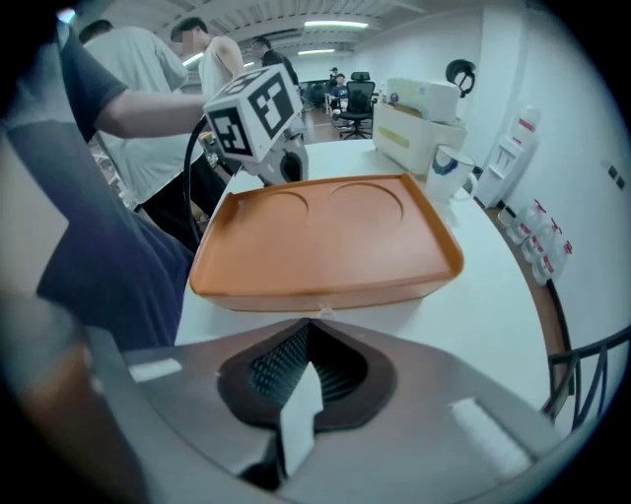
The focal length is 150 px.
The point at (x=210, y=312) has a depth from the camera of 17 centimetres.
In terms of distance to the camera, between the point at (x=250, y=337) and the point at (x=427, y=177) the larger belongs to the point at (x=427, y=177).
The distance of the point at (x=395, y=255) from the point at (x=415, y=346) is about 7 centimetres.
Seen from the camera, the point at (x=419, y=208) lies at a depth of 14 centimetres.
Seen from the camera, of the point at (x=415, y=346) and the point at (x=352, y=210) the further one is the point at (x=352, y=210).
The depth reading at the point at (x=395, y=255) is 12 centimetres.
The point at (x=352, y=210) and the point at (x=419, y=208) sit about 7 centimetres from each other.
